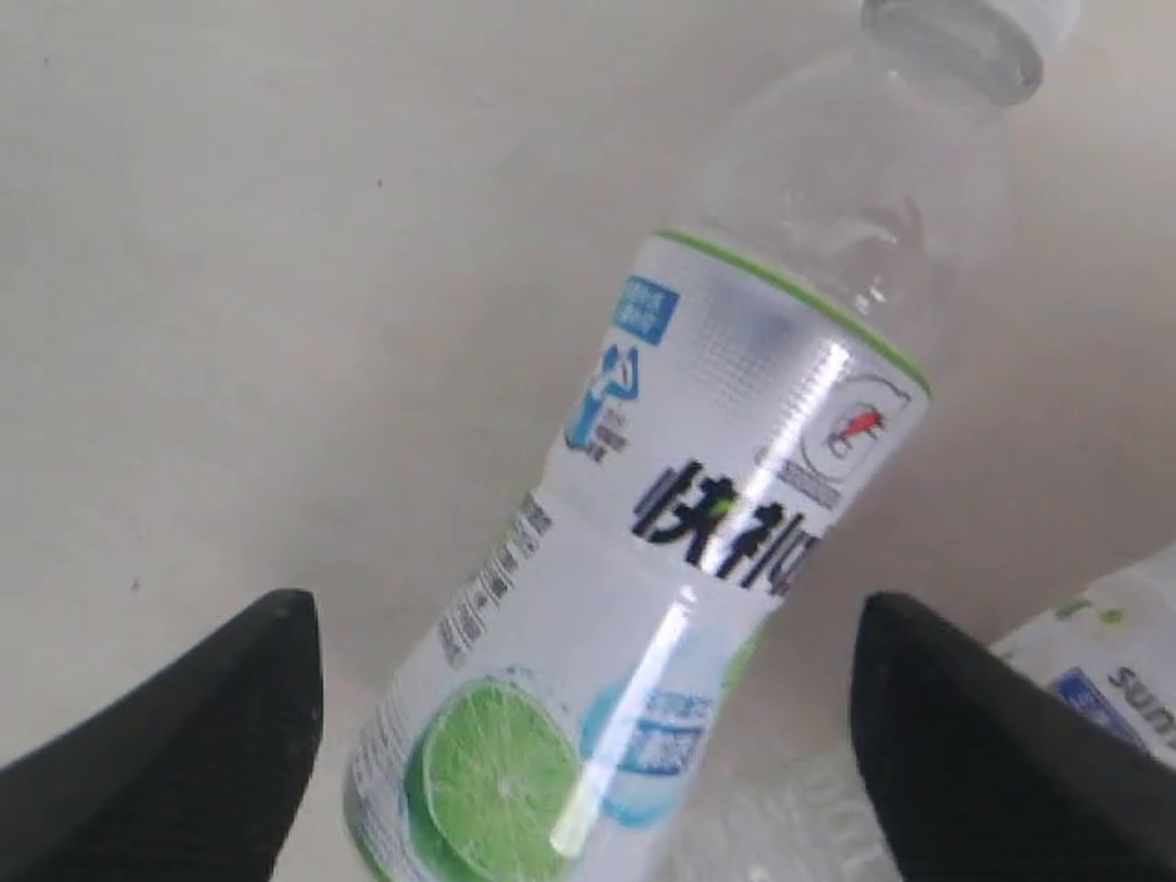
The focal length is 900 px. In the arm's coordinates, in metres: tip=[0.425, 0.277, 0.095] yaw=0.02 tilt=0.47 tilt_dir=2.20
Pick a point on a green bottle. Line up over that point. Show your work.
Green bottle: pixel (734, 498)
Spot straight below the gripper: (670, 585)
Offset right in the picture ~ 0.012 m
Offset up in the picture ~ 0.018 m
Picture right, in the arm's axes = (cos(yaw), sin(yaw)) = (cos(0.02), sin(0.02)) = (1.000, 0.020)
Picture up, in the arm's axes = (-sin(yaw), cos(yaw)) = (-0.020, 1.000)
Move = offset right * picture right + offset up * picture up = 0.012 * (1.000, 0.020) + 0.018 * (-0.020, 1.000) = (0.012, 0.018) m
Goal = tip + move = (0.425, 0.277) + (0.012, 0.018) = (0.437, 0.295) m
Length of the move = sqrt(0.012**2 + 0.018**2) = 0.022 m
Lined up before moving (within 0.02 m)? 0.022 >= 0.02, so no
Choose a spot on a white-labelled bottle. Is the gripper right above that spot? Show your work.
White-labelled bottle: pixel (1123, 664)
Spot straight below the gripper: (670, 585)
Offset right in the picture ~ 0.081 m
Offset up in the picture ~ -0.010 m
Picture right, in the arm's axes = (cos(yaw), sin(yaw)) = (cos(0.02), sin(0.02)) = (1.000, 0.020)
Picture up, in the arm's axes = (-sin(yaw), cos(yaw)) = (-0.020, 1.000)
Move = offset right * picture right + offset up * picture up = 0.081 * (1.000, 0.020) + (-0.010) * (-0.020, 1.000) = (0.081, -0.008) m
Goal = tip + move = (0.425, 0.277) + (0.081, -0.008) = (0.506, 0.269) m
Length of the move = sqrt(0.081**2 + (-0.008)**2) = 0.081 m
Lined up (within 0.02 m)? 0.081 >= 0.02, so no
